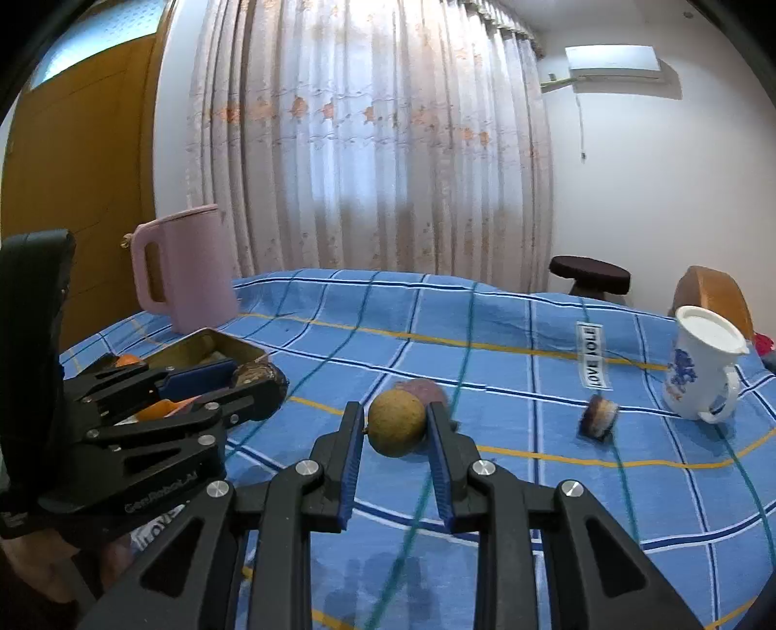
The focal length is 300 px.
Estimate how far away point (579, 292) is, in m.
1.707
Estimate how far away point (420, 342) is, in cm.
37.3
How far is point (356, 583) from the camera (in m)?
0.120
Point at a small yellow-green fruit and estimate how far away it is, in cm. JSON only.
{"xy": [397, 414], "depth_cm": 10.8}
